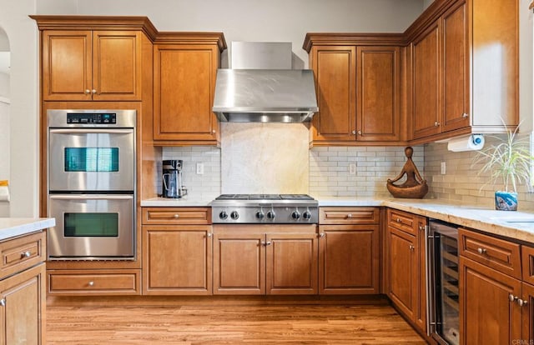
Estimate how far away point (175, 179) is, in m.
3.334
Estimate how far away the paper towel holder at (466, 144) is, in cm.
238.9
